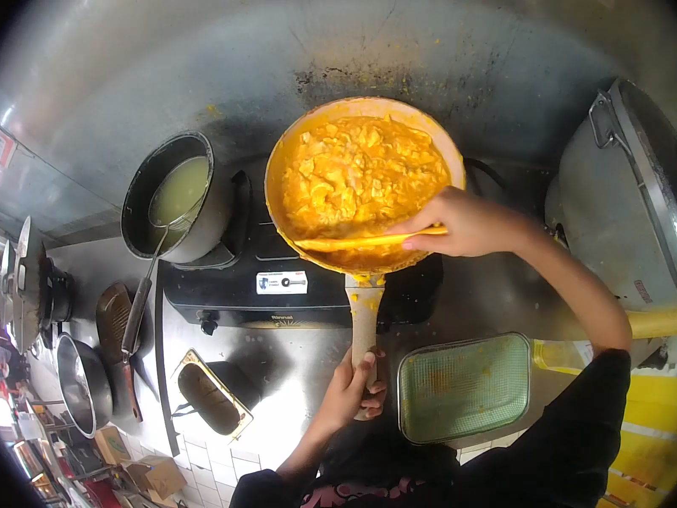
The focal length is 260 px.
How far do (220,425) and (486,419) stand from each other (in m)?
0.534

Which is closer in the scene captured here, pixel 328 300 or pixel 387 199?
pixel 387 199

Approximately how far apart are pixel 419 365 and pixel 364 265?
0.277 metres

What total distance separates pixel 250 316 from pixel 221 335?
150 millimetres

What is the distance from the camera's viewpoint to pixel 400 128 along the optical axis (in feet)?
1.370

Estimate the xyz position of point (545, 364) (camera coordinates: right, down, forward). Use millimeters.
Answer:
(460, 255, 408)

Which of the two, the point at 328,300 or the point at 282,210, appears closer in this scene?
the point at 282,210

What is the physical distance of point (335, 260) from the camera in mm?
374

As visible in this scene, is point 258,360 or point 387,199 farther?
point 258,360

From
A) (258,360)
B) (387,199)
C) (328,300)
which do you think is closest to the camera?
(387,199)

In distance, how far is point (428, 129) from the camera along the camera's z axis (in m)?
0.392

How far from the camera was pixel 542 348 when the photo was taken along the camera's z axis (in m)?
0.421

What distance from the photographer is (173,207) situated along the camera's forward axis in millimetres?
438

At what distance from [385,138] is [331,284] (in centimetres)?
26.5

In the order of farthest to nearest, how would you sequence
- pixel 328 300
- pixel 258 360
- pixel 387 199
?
pixel 258 360
pixel 328 300
pixel 387 199

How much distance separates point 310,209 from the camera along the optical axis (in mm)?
393

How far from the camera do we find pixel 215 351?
549 mm

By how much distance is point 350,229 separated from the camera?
37.9 centimetres

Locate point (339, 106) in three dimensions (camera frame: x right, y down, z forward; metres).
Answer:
(-0.002, -0.263, 0.412)

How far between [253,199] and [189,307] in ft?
0.885

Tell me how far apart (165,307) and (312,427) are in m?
0.553

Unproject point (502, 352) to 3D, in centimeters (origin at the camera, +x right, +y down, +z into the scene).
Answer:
(35.6, 22.0, 46.0)

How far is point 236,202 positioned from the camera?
0.494 meters
